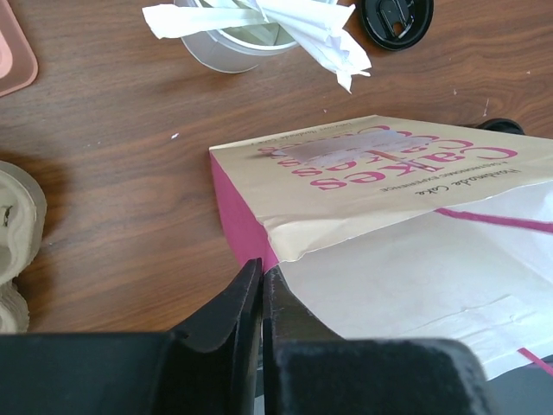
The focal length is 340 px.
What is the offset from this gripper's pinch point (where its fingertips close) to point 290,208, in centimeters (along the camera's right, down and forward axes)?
(1.3, -2.5, 2.3)

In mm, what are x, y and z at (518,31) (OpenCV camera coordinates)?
(319, -241, 449)

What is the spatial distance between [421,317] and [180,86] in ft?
1.030

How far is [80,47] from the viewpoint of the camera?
0.308 metres

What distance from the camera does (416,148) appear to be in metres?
0.257

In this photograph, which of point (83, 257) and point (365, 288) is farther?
point (83, 257)

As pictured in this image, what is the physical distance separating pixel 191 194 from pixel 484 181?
11.39 inches

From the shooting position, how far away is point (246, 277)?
11.7 centimetres

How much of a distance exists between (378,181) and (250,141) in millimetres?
210

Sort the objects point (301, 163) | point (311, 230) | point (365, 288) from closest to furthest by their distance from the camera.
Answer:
point (311, 230), point (301, 163), point (365, 288)

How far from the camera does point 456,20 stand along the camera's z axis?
1.367 feet

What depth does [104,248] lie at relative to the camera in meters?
0.364

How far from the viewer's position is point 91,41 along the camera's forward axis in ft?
1.015

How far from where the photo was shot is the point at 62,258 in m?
0.354

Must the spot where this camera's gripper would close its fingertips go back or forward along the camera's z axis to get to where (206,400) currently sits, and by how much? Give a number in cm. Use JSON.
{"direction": "back", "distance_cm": 10.0}

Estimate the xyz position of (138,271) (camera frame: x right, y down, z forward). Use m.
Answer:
(-0.164, 0.069, 0.383)

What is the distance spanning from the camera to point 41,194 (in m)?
0.292

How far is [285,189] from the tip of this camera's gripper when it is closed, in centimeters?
6.9

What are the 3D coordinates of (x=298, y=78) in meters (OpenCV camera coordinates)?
(0.018, -0.148, 0.377)

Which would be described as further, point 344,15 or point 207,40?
point 207,40

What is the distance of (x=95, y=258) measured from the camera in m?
0.365

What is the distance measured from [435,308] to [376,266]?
64 millimetres

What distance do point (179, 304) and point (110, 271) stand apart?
3.52 inches

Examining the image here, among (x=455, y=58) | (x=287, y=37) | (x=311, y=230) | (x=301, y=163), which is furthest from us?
(x=455, y=58)

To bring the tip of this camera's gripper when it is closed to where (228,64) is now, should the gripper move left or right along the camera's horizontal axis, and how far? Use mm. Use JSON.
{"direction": "left", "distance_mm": 41}

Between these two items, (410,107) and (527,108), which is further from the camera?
(527,108)

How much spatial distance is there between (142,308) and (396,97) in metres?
0.403
